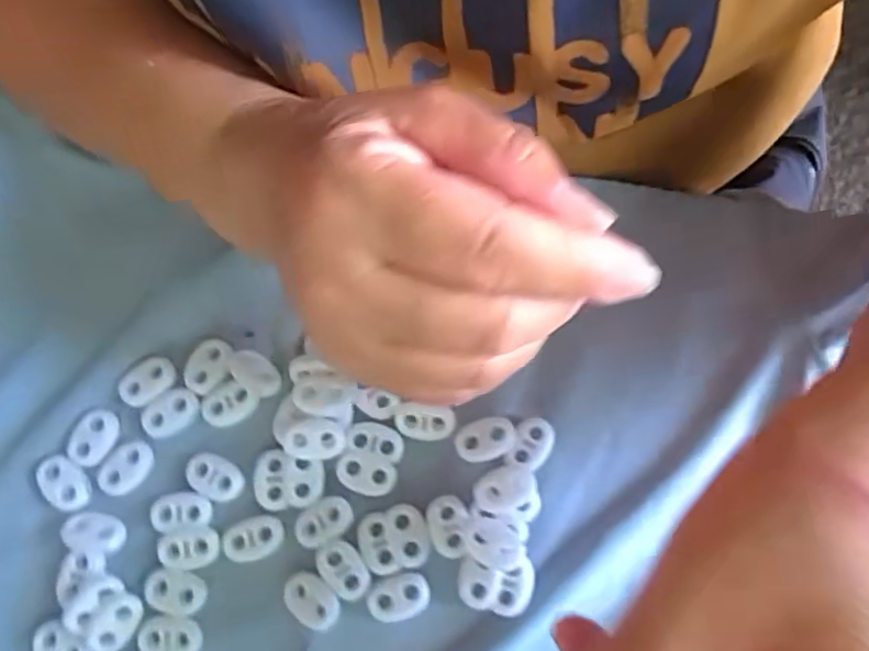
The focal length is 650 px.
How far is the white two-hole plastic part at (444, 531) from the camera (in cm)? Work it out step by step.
Opposite edges: (447, 495), (447, 558)
Real span: about 2.3 cm
Span in pixels = 558 - 495 = 63 px
Distance from the camera = focal length * real span / span in pixels = 650 * 2.3 / 63 = 23.7 cm
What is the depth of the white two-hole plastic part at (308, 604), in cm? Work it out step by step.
Opposite edges: (289, 578), (334, 624)
Real span: about 2.3 cm
Span in pixels = sqrt((334 - 289)^2 + (624 - 578)^2) = 64 px
Distance from the camera = focal length * real span / span in pixels = 650 * 2.3 / 64 = 23.4 cm
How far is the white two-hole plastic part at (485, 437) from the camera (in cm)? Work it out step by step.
Opposite edges: (454, 439), (516, 439)
Real span: about 2.3 cm
Span in pixels = 516 - 454 = 62 px
Distance from the camera = focal length * real span / span in pixels = 650 * 2.3 / 62 = 24.1 cm
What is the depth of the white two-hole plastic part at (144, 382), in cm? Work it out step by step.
Opposite edges: (121, 399), (172, 363)
Real span: about 2.4 cm
Span in pixels = sqrt((172 - 121)^2 + (399 - 363)^2) = 62 px
Distance from the camera = focal length * real span / span in pixels = 650 * 2.4 / 62 = 25.2 cm
